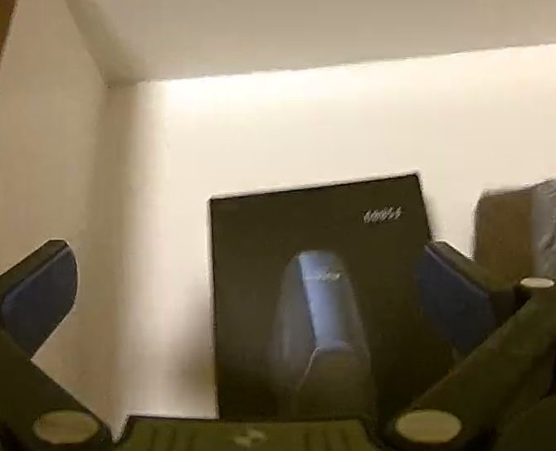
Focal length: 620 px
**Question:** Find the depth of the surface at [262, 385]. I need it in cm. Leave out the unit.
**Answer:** 19.8

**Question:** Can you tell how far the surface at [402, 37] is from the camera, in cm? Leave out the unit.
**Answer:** 28.0

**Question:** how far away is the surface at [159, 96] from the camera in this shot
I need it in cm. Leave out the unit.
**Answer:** 29.9

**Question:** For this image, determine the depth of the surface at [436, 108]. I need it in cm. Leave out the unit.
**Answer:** 28.4

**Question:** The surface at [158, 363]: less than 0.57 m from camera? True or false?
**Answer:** true

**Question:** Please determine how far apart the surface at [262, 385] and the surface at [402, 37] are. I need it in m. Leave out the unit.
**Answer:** 0.174

